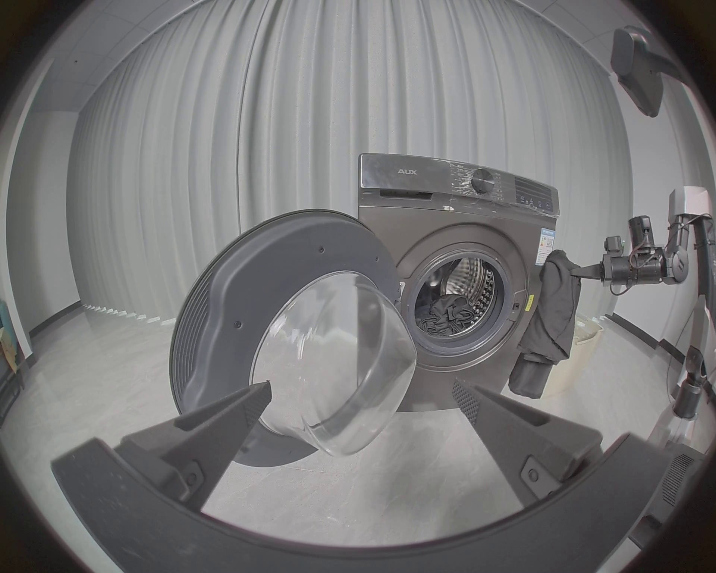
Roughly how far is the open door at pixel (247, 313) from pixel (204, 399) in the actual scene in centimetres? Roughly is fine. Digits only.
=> 10
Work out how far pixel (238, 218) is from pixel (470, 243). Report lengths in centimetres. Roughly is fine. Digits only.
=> 106
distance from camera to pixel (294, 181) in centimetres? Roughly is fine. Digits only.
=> 90
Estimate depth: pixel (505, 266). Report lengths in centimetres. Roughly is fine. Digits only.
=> 47
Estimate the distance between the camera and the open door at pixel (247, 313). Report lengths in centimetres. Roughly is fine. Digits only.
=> 18
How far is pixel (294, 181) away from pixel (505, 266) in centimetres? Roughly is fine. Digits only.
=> 99
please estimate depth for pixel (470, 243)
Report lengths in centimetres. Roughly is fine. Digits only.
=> 46
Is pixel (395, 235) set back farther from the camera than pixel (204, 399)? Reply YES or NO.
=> YES
